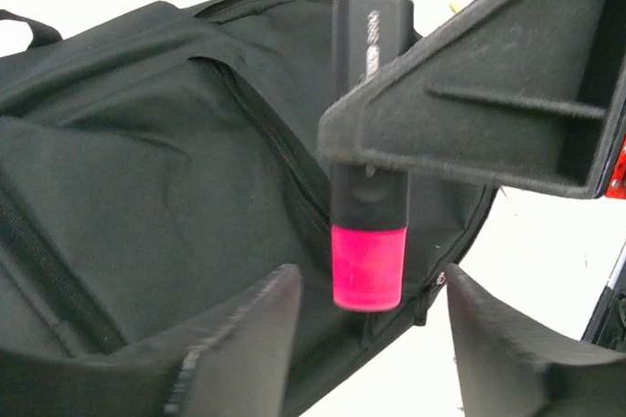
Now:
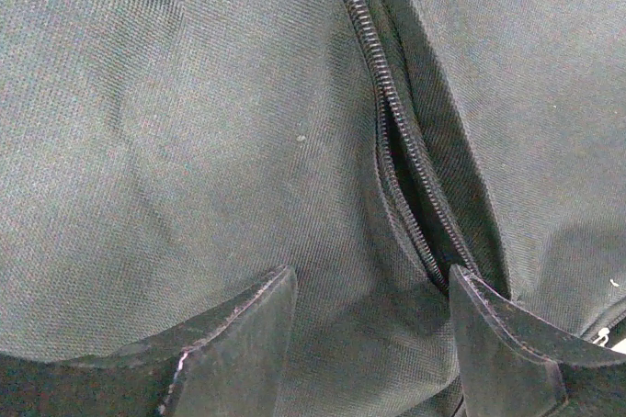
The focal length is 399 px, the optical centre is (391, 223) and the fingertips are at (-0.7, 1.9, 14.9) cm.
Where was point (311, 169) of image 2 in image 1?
[260, 210]
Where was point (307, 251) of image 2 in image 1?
[265, 251]
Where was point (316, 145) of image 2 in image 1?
[260, 198]
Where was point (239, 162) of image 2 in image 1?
[223, 213]
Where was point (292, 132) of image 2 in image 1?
[248, 195]
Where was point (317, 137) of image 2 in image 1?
[260, 195]
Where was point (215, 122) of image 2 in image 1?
[210, 197]
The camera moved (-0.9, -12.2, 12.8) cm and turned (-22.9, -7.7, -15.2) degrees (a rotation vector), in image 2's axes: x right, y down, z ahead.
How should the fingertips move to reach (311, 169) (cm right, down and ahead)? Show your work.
In image 1: (260, 210)
Lens distortion: small
Without the rotation = (260, 210) rotated by (22.9, 7.7, 15.2) degrees = (337, 13)
Parallax in y = 13 - 169 = -156 px
Pixels from centre = 13 - 223 = -210 px
Depth = (focal length · move down - pixels from centre · move ahead) / parallax = (399 · (-12.2) - (-210) · 12.8) / (-156) = (-4867.8 - (-2688)) / (-156) = -2179.8 / (-156) = 14.0 cm
Right of the camera = (x - centre x) · depth / focal length = (311 - 391) · 14.0 / 399 = -2.8 cm
Down from the camera = (y - centre y) · depth / focal length = (169 - 223) · 14.0 / 399 = -1.9 cm
Offset = (right, down, depth) - fingertips = (-2.8, -1.9, 14.0) - (-0.7, 1.9, 14.9) = (-2.1, -3.8, -0.9) cm
Would the fingertips close on that exact spot? no
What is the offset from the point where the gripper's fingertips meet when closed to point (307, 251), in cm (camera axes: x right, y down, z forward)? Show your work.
In image 1: (265, 251)
Lens distortion: small
Without the rotation = (265, 251) rotated by (22.9, 7.7, 15.2) degrees = (334, 61)
Parallax in y = 61 - 251 = -190 px
Pixels from centre = 61 - 223 = -162 px
Depth = (focal length · move down - pixels from centre · move ahead) / parallax = (399 · (-12.2) - (-162) · 12.8) / (-190) = (-4867.8 - (-2073.6)) / (-190) = -2794.2 / (-190) = 14.7 cm
Right of the camera = (x - centre x) · depth / focal length = (307 - 391) · 14.7 / 399 = -3.1 cm
Down from the camera = (y - centre y) · depth / focal length = (251 - 223) · 14.7 / 399 = 1.0 cm
Offset = (right, down, depth) - fingertips = (-3.1, 1.0, 14.7) - (-0.7, 1.9, 14.9) = (-2.4, -0.9, -0.2) cm
Would the fingertips close on that exact spot? maybe
